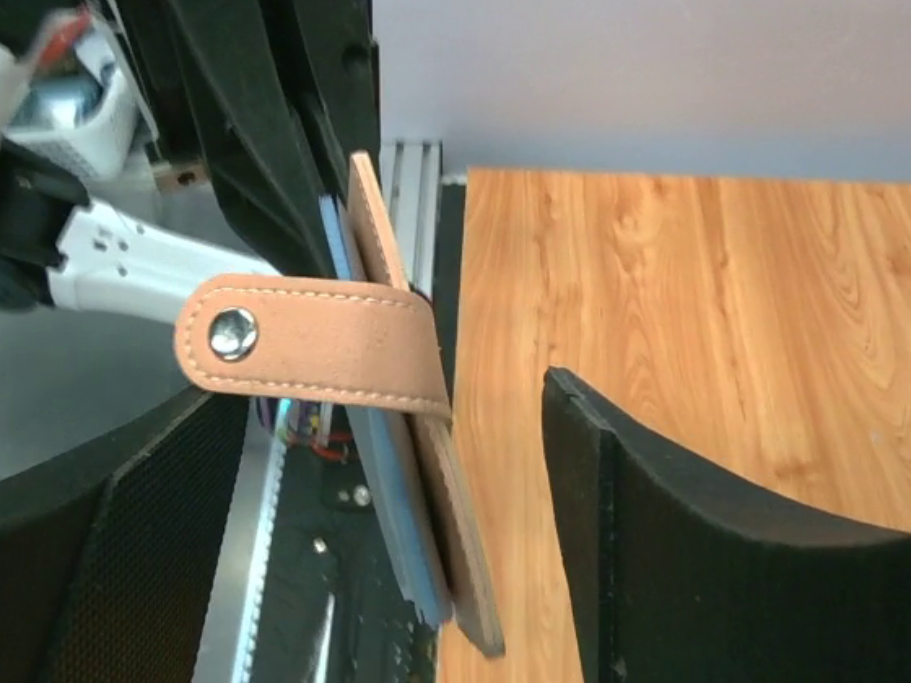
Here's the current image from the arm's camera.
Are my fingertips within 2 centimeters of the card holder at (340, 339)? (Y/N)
N
